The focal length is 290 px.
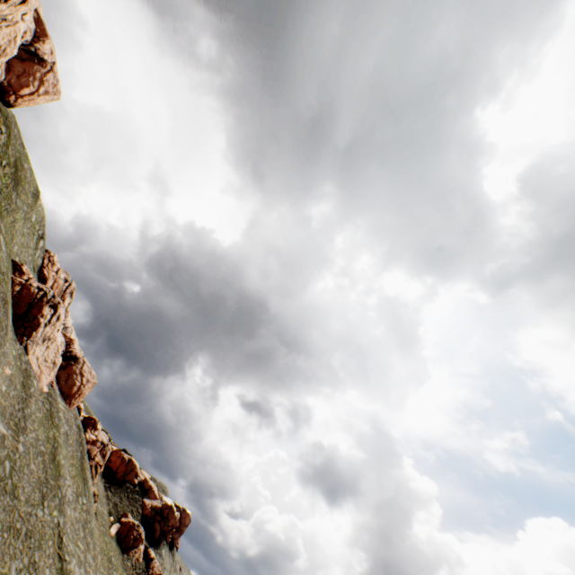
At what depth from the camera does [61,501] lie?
33.6m

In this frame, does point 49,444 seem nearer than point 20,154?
Yes

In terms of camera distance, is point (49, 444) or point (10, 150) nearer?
point (49, 444)

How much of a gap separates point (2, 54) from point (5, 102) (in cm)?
792

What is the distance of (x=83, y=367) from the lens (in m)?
50.5

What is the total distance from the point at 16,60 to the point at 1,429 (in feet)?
159

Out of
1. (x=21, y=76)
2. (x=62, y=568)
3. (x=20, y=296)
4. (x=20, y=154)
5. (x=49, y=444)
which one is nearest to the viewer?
(x=62, y=568)

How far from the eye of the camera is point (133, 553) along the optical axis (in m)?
51.2

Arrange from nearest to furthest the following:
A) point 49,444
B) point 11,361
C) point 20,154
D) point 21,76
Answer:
point 11,361 → point 49,444 → point 21,76 → point 20,154

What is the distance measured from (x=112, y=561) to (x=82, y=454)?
17475mm

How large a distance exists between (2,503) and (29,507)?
424 cm

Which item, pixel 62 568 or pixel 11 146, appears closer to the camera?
pixel 62 568

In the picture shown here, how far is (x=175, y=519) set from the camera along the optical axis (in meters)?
64.4

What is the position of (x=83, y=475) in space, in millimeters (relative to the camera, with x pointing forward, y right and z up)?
(42094, -29926, -27558)

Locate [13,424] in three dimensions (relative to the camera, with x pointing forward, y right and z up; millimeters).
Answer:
(30391, -28919, -14483)

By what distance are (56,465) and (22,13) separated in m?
56.0

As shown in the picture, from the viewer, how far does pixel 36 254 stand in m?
54.4

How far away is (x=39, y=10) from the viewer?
4100 cm

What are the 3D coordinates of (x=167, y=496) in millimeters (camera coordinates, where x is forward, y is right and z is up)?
(68938, -28760, -50087)

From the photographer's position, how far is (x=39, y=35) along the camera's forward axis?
40.1m

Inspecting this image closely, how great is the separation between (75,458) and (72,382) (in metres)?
11.9

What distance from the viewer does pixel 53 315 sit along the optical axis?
140ft

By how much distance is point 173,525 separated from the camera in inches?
2517
